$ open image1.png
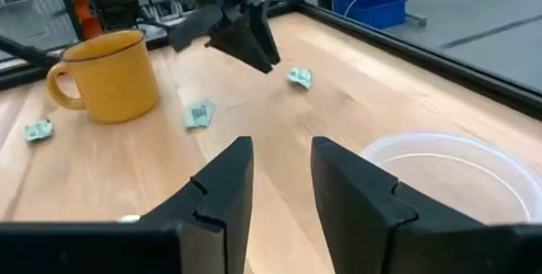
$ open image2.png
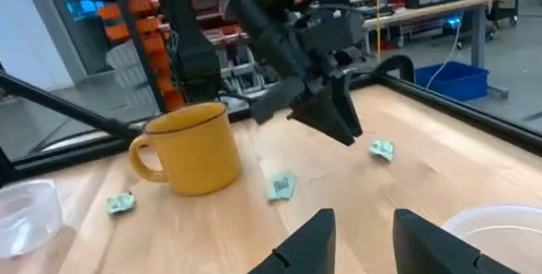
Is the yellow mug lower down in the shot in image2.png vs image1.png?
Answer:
yes
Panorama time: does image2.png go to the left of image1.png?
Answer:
yes
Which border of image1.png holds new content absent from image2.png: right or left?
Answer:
right
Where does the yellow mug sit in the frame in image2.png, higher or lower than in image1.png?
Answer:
lower
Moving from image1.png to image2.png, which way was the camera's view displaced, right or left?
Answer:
left
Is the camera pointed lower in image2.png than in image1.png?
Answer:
no
